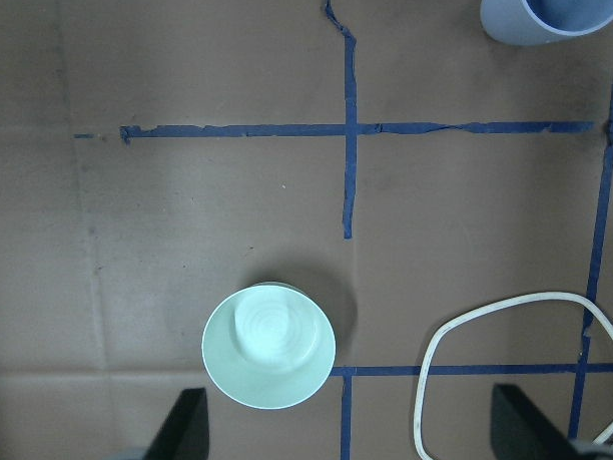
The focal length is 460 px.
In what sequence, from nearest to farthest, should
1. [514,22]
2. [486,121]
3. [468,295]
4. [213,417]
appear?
[514,22]
[486,121]
[468,295]
[213,417]

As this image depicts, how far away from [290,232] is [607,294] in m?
0.315

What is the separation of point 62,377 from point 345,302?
0.296 metres

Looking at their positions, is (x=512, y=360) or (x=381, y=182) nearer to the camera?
(x=381, y=182)

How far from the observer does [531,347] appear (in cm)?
45.9

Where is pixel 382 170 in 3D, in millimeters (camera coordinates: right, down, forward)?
(69, -54, 423)

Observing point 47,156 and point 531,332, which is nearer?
point 47,156

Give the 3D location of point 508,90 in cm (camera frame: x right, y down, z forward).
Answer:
(17.9, -12.4, 40.6)

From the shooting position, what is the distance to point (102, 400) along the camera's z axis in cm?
47.9

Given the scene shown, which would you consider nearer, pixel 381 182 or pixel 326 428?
pixel 381 182

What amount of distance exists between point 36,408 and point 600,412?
23.02 inches

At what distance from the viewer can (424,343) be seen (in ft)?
1.509

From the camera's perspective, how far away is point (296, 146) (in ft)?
1.376

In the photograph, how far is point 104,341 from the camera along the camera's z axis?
465 mm

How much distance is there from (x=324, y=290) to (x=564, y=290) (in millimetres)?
234

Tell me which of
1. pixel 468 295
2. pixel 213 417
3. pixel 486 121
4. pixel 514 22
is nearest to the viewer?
pixel 514 22

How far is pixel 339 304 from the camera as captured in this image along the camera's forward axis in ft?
1.484

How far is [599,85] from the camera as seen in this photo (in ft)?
1.323

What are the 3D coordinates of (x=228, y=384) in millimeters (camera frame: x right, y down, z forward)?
(-73, 144, 436)

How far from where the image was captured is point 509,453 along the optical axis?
0.131m

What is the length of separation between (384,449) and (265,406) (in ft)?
0.478

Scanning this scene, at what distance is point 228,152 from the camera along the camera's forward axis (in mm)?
422

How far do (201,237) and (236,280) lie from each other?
0.174 feet
